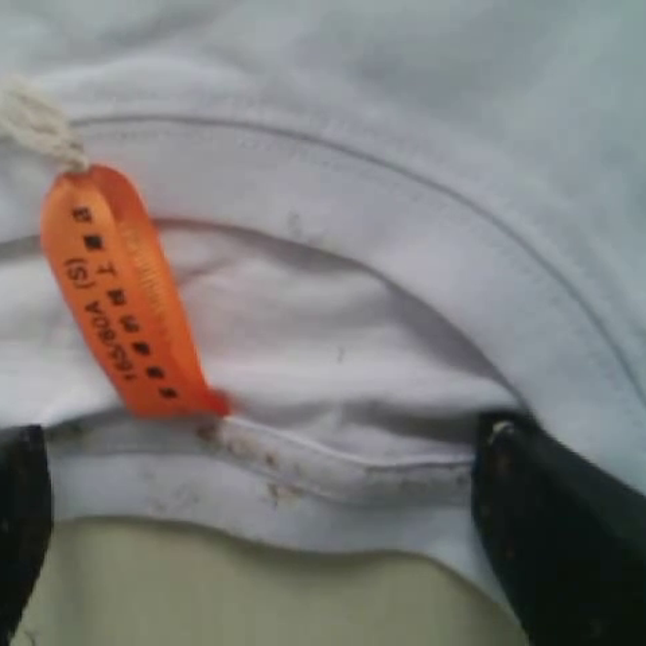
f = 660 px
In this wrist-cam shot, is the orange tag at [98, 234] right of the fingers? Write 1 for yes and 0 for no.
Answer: 0
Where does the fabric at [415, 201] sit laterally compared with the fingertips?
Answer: It comes to 23 millimeters right.
